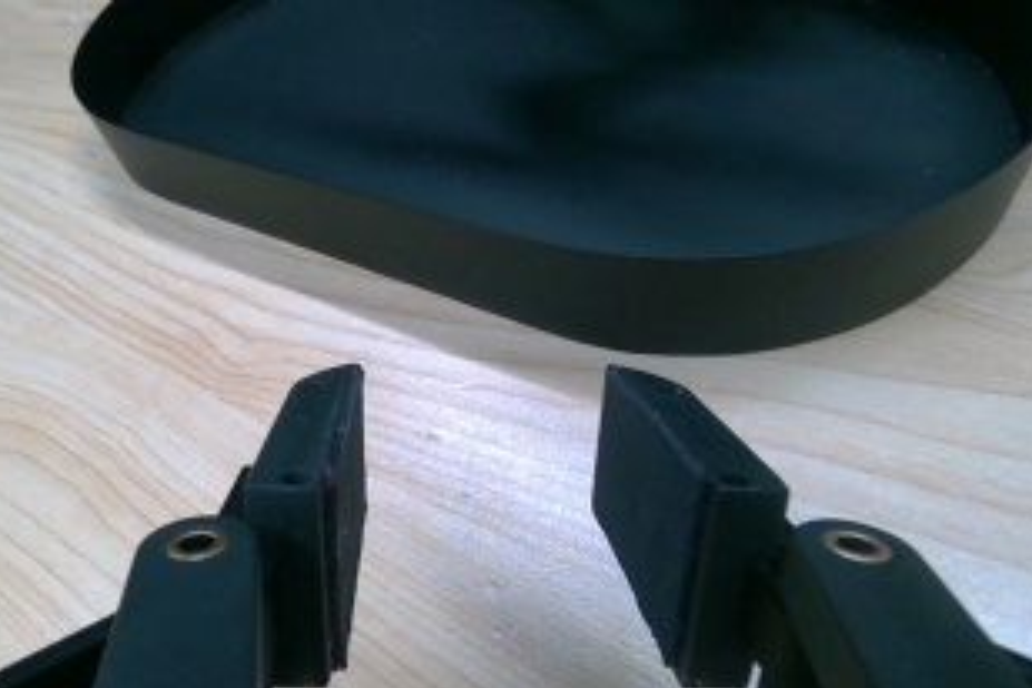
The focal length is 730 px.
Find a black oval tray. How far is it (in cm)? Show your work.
Location: (682, 175)
Opposite edges: (131, 177), (1023, 177)
Size in the image = 1023 - 131 = 892 px
True size ≈ 23.5 cm
Distance from the camera = focal length · true size / size in the image = 730 · 23.5 / 892 = 19.2 cm
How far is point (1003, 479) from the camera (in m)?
0.129
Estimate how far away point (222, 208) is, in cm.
22.0
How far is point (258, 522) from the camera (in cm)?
7.3
